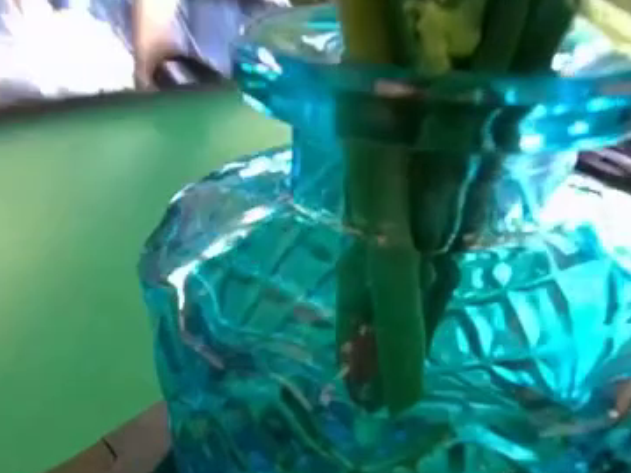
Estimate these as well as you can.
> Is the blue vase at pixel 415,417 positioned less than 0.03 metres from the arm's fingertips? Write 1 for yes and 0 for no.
0
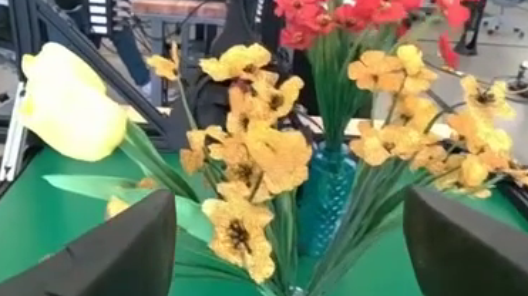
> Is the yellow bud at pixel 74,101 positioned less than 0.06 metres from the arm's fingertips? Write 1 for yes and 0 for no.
0
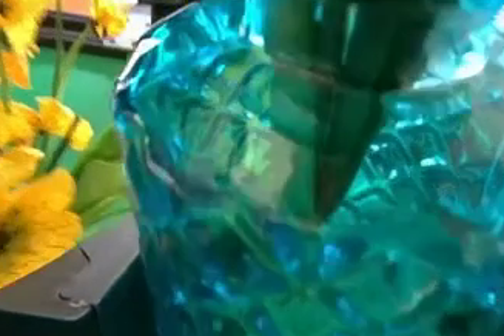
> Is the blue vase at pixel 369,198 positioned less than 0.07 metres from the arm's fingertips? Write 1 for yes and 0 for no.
1
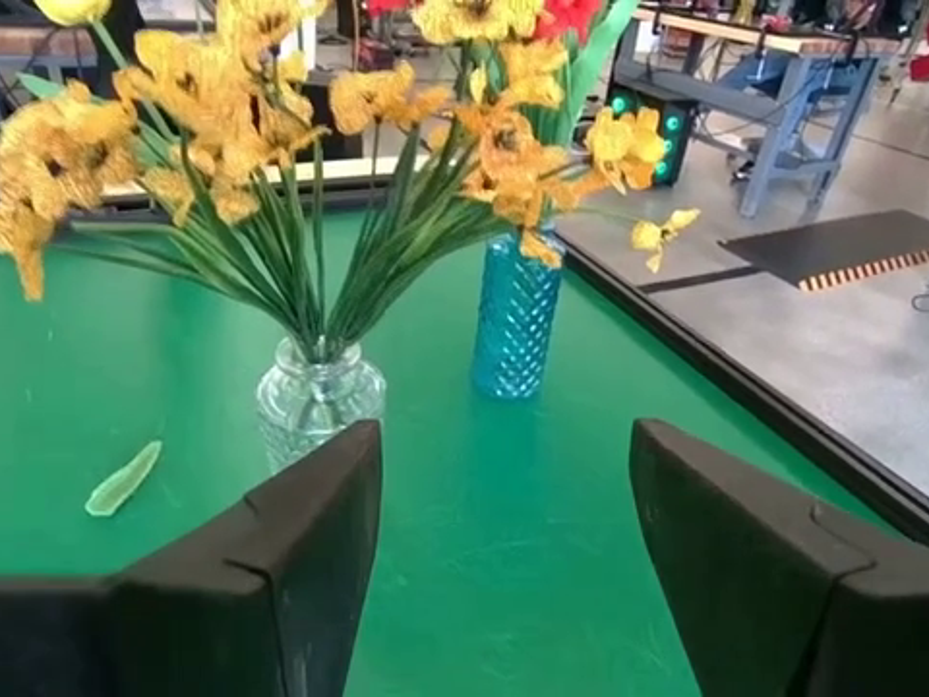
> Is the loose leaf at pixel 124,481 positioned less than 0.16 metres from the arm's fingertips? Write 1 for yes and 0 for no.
0
